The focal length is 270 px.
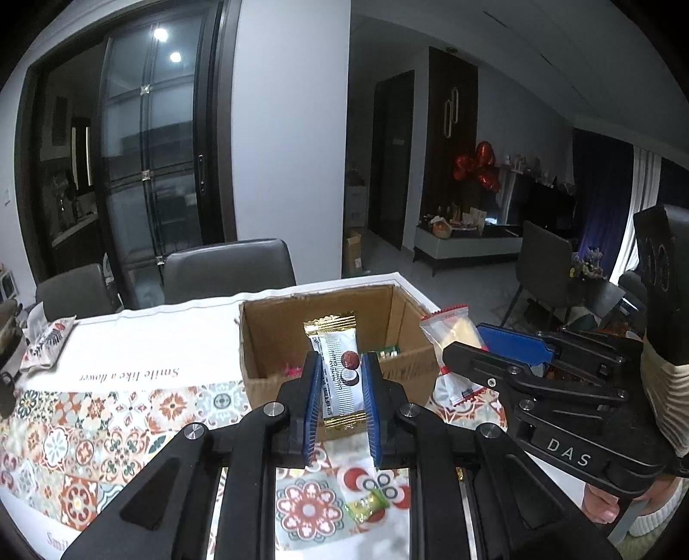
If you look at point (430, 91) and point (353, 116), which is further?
point (353, 116)

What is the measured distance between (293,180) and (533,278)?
147.9 cm

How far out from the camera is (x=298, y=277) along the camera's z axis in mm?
1575

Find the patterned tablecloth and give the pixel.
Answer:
(86, 430)

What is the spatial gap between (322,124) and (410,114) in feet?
5.655

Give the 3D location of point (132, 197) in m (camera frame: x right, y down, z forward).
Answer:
(-1.167, -0.531, 1.069)

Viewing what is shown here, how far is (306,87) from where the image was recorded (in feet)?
3.399

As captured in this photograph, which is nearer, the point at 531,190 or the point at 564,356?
the point at 564,356

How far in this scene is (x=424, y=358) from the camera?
0.282m

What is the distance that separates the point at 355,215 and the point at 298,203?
7.881ft

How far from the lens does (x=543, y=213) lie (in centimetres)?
273.2

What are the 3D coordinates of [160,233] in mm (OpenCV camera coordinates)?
(-1040, -343, 1241)

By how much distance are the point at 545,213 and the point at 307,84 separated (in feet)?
11.225

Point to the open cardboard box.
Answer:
(275, 383)

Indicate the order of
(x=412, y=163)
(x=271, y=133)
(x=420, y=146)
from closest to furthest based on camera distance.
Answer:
(x=271, y=133), (x=420, y=146), (x=412, y=163)

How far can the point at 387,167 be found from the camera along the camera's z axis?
2.977m

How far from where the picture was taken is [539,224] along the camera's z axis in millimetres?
2813

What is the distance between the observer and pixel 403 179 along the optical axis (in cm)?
272.5

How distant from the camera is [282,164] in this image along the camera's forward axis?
121.5cm

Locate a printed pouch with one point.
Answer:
(45, 344)
